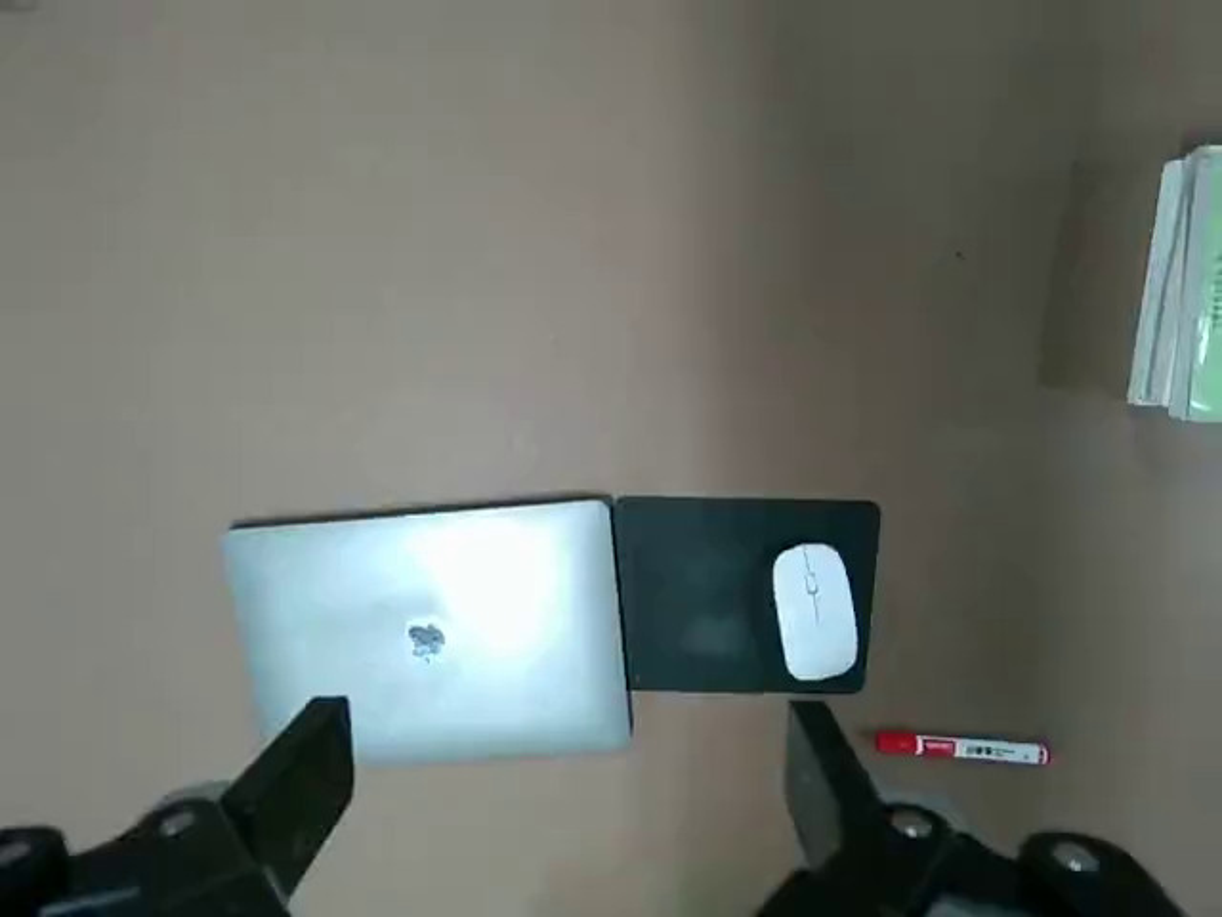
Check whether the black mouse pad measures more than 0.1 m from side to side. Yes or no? yes
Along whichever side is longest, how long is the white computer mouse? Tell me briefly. Approximately 0.108 m.
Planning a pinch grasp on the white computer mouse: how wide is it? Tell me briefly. Maybe 0.056 m.
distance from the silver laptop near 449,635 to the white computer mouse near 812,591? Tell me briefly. Best guess: 0.287 m.
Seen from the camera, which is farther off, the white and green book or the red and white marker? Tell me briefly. The red and white marker is the farther one.
